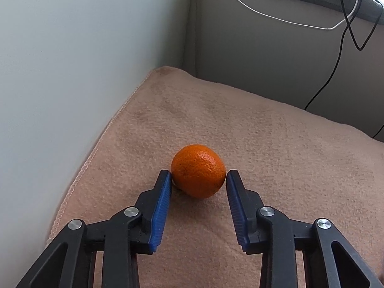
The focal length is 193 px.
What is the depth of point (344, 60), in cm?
26.0
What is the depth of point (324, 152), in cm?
16.9
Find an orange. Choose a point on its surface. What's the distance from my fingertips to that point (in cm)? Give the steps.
Where the fingertips would meet: at (199, 176), depth ≈ 13.1 cm
Orange: at (198, 171), depth ≈ 11.1 cm
Forward = object depth − fingertip depth = 11.1 − 13.1 = -2.0 cm
Right of the fingertips ≈ 0.0 cm
Down from the fingertips ≈ -0.8 cm
Straight-line distance = √(forward² + right² + down²) = √((-2.0)² + 0.0² + (-0.8)²) = 2.2 cm
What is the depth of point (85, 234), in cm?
6.3
